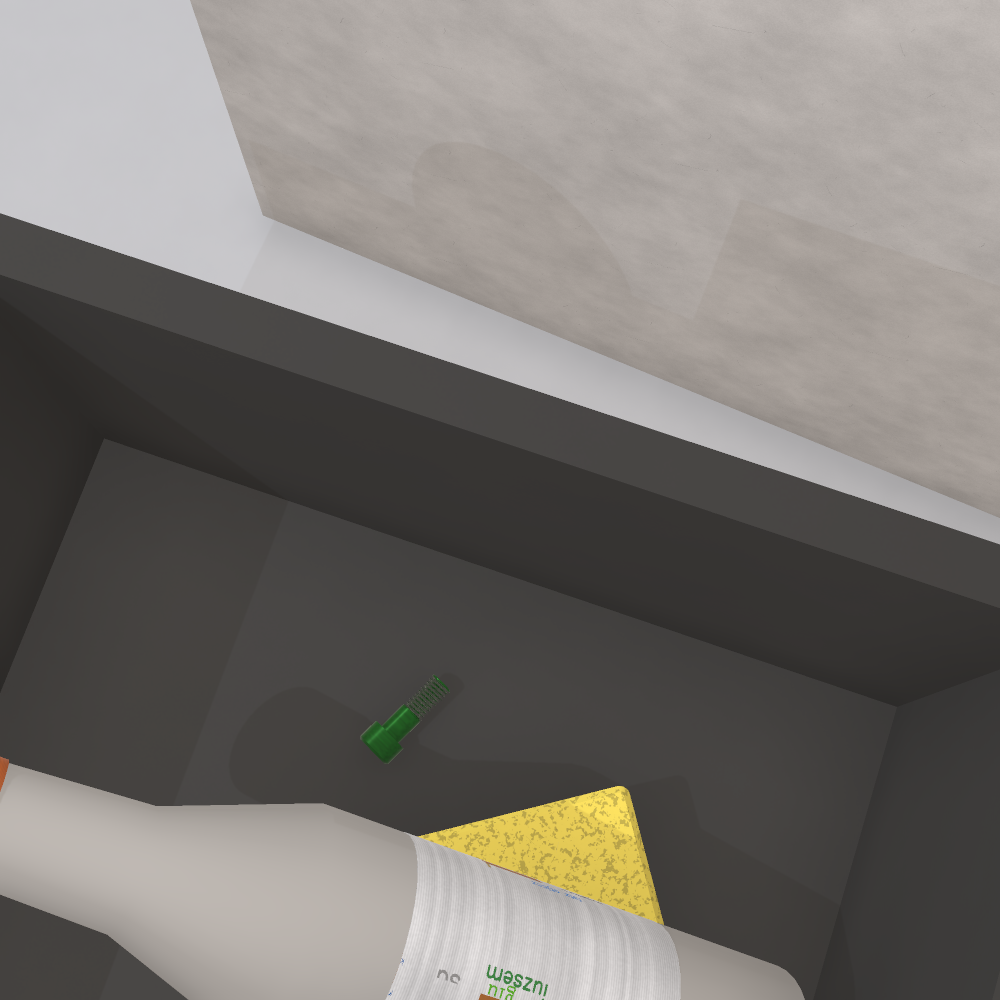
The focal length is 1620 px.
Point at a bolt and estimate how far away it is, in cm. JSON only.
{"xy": [402, 721], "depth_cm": 50.6}
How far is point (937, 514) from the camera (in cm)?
130.2
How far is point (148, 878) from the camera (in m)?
0.377
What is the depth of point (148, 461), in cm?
53.4
